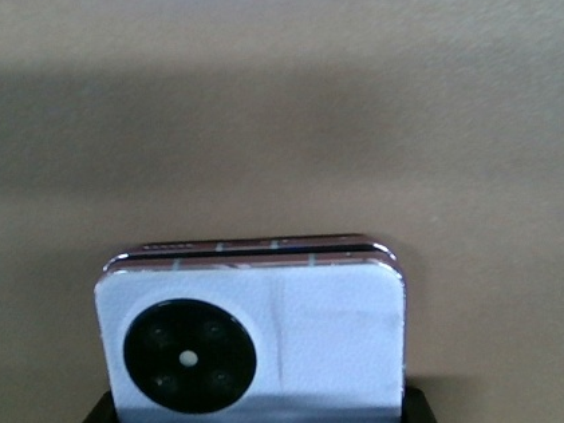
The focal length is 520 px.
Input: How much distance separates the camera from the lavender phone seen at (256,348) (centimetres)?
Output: 12.6 cm
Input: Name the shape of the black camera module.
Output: round
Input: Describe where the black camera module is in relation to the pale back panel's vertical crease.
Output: The black camera module is to the left of the crease on the pale back panel.
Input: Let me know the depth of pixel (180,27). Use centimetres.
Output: 11.9 cm
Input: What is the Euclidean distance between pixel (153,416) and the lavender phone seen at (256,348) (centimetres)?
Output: 3.4 cm
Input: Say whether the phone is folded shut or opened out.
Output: folded shut
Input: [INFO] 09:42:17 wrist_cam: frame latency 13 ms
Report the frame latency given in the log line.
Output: 13 ms
